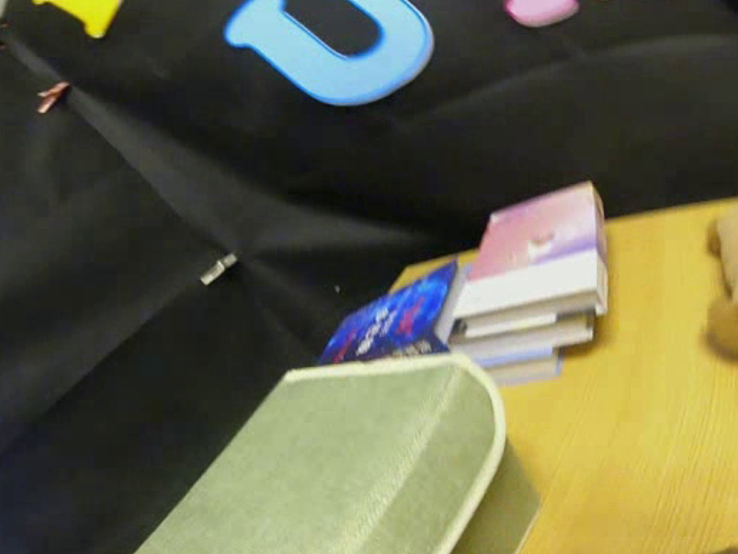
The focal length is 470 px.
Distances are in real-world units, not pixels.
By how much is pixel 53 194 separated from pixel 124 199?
7.45 inches

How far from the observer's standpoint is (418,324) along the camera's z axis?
571mm

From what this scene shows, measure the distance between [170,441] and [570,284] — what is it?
87.5 cm

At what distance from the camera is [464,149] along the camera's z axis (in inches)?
30.02

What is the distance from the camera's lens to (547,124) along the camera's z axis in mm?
649

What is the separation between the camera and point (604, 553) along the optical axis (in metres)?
0.244

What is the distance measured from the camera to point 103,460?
0.798 m

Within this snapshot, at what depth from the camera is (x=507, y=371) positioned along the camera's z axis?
48.3 centimetres

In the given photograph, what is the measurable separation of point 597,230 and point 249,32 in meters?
0.700

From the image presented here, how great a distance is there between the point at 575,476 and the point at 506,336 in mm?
182

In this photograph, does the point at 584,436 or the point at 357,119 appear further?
the point at 357,119

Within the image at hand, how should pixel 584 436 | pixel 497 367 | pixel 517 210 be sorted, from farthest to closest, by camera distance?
1. pixel 517 210
2. pixel 497 367
3. pixel 584 436

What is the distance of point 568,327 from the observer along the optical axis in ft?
1.416

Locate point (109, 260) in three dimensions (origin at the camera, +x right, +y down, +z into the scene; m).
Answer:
(-0.598, -0.070, 0.986)

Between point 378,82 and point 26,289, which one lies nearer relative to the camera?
point 378,82

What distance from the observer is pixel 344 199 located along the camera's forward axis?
0.990m

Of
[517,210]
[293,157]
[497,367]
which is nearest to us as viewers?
[497,367]

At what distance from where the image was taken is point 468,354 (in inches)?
19.86

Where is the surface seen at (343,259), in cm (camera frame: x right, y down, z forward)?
(-5.7, -4.8, 108.6)

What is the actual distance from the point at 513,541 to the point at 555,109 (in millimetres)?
633

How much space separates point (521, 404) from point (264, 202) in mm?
836

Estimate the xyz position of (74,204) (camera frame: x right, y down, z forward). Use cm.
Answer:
(-70.4, -24.8, 100.0)

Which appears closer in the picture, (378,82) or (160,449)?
(378,82)
